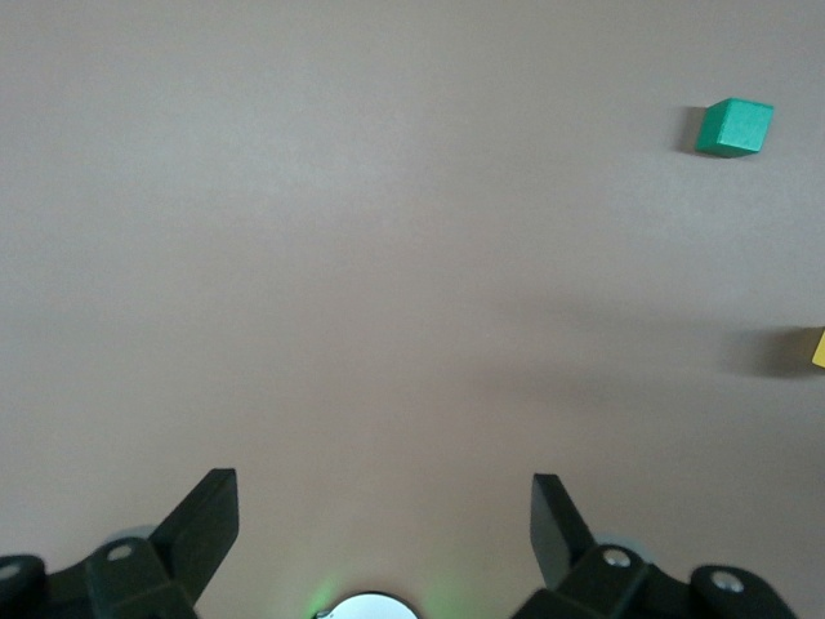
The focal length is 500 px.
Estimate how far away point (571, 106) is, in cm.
58.6
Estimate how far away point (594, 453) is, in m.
0.665
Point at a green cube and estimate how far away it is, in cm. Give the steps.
Location: (735, 125)
Opposite edges: (728, 156), (740, 99)
Apparent span = √((740 - 728)² + (156 - 99)²) = 58 px
Real span ≈ 6.1 cm
Distance = focal length · real span / apparent span = 500 · 6.1 / 58 = 52.6 cm
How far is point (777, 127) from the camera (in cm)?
58.0
